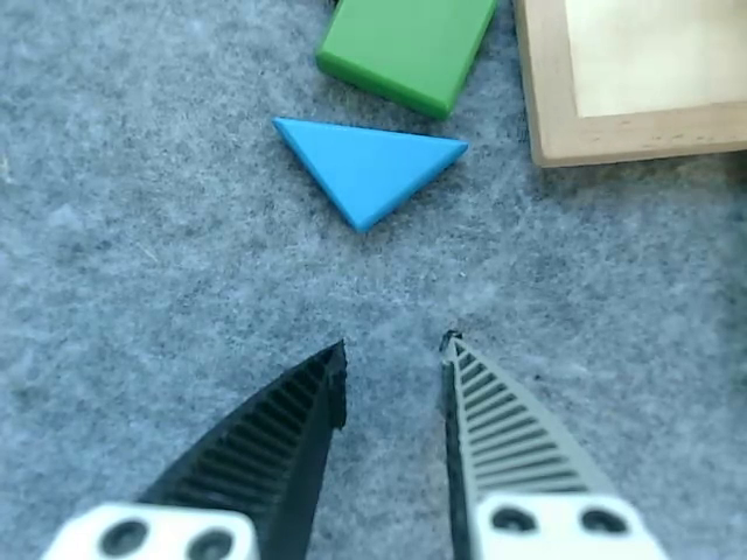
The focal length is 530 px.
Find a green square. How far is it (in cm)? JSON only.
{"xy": [409, 47], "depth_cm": 12.2}
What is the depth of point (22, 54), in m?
0.131
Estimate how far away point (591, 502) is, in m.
0.074
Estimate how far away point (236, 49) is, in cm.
13.1
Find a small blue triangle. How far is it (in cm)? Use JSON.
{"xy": [368, 163], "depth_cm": 12.2}
